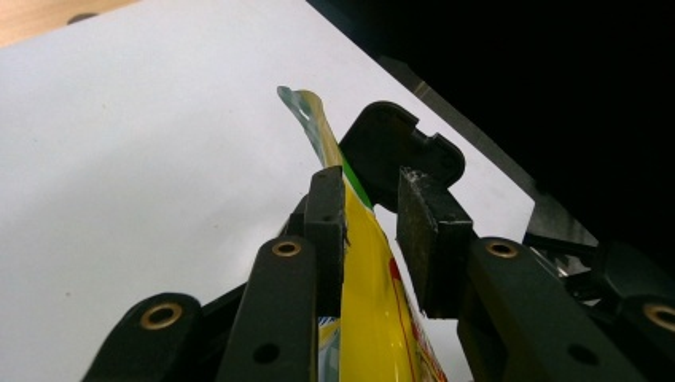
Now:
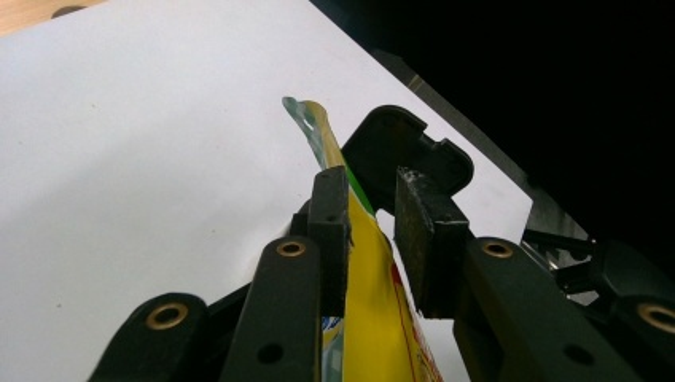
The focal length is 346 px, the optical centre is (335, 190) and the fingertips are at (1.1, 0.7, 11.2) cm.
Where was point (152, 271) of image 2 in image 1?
[156, 264]
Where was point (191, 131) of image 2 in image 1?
[197, 131]
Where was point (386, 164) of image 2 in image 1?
[382, 160]
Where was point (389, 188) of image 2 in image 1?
[387, 185]
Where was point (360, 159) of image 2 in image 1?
[357, 156]
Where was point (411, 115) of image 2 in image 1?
[403, 110]
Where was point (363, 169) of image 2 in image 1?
[360, 165]
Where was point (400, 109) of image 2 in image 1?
[392, 104]
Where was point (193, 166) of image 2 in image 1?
[197, 164]
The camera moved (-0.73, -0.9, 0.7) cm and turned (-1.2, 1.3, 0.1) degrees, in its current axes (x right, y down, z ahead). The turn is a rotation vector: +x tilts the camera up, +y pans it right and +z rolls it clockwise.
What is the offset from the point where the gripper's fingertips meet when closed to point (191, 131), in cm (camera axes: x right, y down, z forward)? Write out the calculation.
Same point in image 1: (197, 131)
Lens distortion: small
Corrected for the turn = (197, 131) rotated by (1.2, -1.3, -0.1) degrees = (187, 123)
Parallax in y = 123 − 131 = -8 px, too small to triangulate
Depth by eye ≈ 31.0 cm
Right of the camera = (x − centre x) × depth ÷ focal length = (191 − 335) × 31.0 ÷ 346 = -12.9 cm
Down from the camera = (y − centre y) × depth ÷ focal length = (131 − 190) × 31.0 ÷ 346 = -5.3 cm
From the fingertips = (right, down, depth) − fingertips = (-12.9, -5.3, 31.0) − (1.1, 0.7, 11.2) = (-14.0, -6.0, 19.8) cm
Between the fingers? no
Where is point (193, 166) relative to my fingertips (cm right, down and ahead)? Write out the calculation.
Same point in image 1: (197, 164)
Lens distortion: small
Corrected for the turn = (197, 164) rotated by (1.2, -1.3, -0.1) degrees = (188, 157)
Parallax in y = 157 − 166 = -9 px, too small to triangulate
Depth by eye ≈ 29.7 cm
Right of the camera = (x − centre x) × depth ÷ focal length = (193 − 335) × 29.7 ÷ 346 = -12.2 cm
Down from the camera = (y − centre y) × depth ÷ focal length = (166 − 190) × 29.7 ÷ 346 = -2.1 cm
From the fingertips = (right, down, depth) − fingertips = (-12.2, -2.1, 29.7) − (1.1, 0.7, 11.2) = (-13.3, -2.8, 18.5) cm
Between the fingers? no
